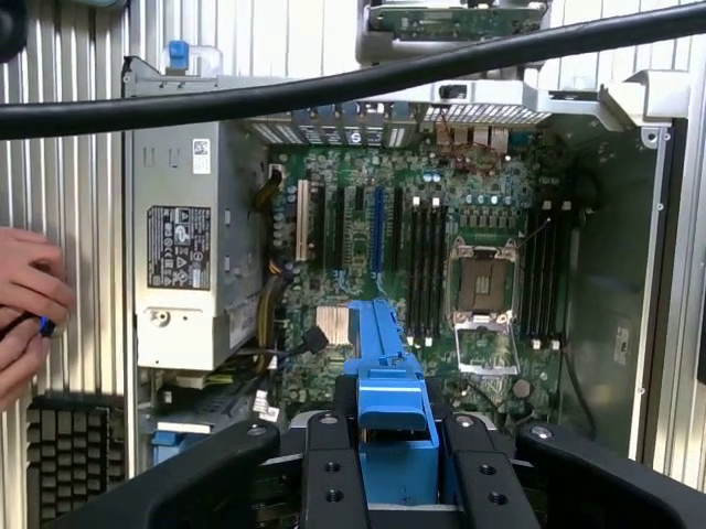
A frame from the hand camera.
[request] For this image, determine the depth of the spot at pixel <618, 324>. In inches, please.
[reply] 14.6 in.
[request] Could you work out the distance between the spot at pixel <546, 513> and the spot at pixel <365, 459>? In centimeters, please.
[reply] 4.4 cm.
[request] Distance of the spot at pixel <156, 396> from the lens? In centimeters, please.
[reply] 37.5 cm.
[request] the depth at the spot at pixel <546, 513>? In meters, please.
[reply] 0.101 m.
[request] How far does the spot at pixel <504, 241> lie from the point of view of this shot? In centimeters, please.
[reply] 46.9 cm.
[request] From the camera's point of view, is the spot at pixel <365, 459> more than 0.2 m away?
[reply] No.
